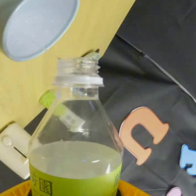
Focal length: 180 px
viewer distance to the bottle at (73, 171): 8.4 cm
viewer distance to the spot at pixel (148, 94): 99.6 cm
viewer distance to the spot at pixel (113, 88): 93.4 cm
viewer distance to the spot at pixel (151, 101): 99.2 cm
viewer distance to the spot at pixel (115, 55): 99.6 cm
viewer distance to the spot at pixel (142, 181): 86.4 cm
